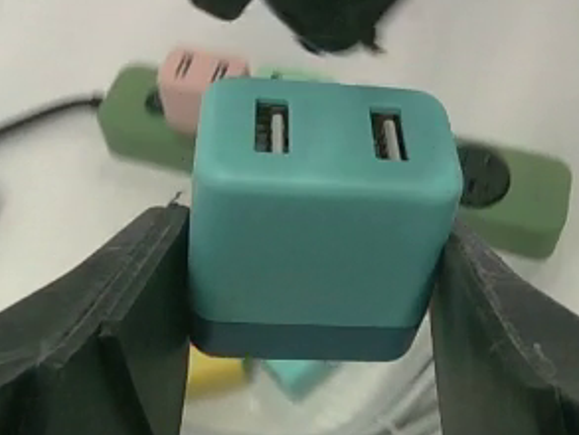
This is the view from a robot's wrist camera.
Give me the range from the camera to point [101, 232]. Answer in metres.
Maybe 0.411 m.
From where this photo was taken, how far away is point [338, 72]? Answer in metres.
Maybe 0.454 m.
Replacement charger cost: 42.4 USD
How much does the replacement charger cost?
42.4 USD
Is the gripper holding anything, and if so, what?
Yes, it is holding a teal block with two USB ports, which looks like a charger.
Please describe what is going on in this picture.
A teal, cube-shaped block with two USB ports, which looks like a charger, fills the middle of the view between two dark gripper fingers. Behind it on a pale surface is a green power strip with a black cord and a pink plug-like block on it. Other items, including something yellow and some pale cables, are blurry in the background.
I need to know: is point [518, 109] nearer the camera than the plug located at [321, 220] is?
no
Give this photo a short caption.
Gripper holding a teal USB charger
